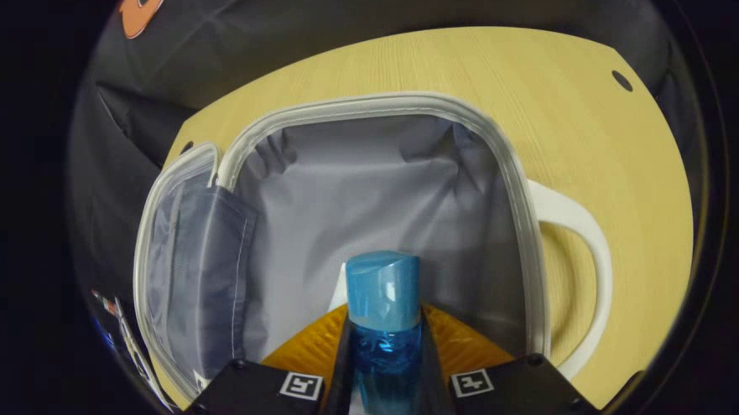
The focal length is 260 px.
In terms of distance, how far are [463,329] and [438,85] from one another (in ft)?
1.078

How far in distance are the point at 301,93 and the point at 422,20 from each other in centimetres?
24.7

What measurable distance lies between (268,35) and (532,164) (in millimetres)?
458

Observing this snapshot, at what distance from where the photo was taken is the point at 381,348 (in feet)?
0.355

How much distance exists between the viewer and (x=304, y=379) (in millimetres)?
65

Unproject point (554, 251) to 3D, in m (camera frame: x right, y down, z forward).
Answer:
(0.173, 0.048, 0.187)

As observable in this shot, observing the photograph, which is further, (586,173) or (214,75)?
(214,75)

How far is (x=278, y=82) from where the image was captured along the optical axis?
407 mm

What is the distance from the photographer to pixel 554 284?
0.176 m

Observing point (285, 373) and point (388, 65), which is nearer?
point (285, 373)

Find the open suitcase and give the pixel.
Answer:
(383, 200)

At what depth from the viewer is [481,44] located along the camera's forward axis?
308mm

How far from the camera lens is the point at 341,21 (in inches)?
11.30

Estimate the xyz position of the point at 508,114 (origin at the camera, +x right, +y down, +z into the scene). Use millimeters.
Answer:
(169, -130, 256)

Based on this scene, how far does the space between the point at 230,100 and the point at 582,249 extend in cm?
67.2

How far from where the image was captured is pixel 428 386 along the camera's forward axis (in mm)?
66

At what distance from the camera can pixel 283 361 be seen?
0.080 m

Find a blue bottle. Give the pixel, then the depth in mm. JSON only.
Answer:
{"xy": [385, 351], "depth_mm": 107}
